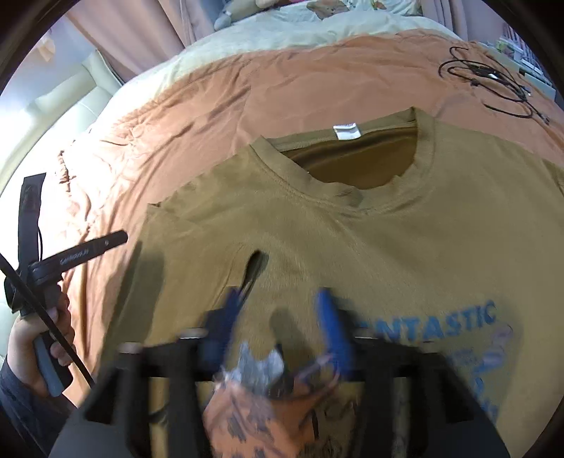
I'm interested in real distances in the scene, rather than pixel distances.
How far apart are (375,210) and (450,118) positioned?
0.157m

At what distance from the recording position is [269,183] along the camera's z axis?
198mm

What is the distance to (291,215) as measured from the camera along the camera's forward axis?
6.95 inches

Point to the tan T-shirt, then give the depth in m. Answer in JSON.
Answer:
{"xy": [370, 240], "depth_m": 0.147}

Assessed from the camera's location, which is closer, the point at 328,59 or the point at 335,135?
the point at 335,135

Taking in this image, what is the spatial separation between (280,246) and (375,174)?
4.08 inches

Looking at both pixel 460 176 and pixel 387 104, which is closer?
pixel 460 176

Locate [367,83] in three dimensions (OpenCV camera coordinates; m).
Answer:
(0.119, -0.218, 0.240)

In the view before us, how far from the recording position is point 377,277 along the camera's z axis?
0.135m

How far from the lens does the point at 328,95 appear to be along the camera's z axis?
0.257 metres

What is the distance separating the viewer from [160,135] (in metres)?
0.420

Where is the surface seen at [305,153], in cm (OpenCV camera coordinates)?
(2.3, -8.3, 20.2)

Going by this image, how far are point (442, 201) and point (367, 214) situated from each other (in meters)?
0.065

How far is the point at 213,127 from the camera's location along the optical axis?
0.334 meters

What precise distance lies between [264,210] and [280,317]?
0.088 m

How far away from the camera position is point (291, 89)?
0.993 feet

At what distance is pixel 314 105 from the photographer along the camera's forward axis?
0.257 metres

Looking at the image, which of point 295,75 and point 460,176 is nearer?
point 460,176
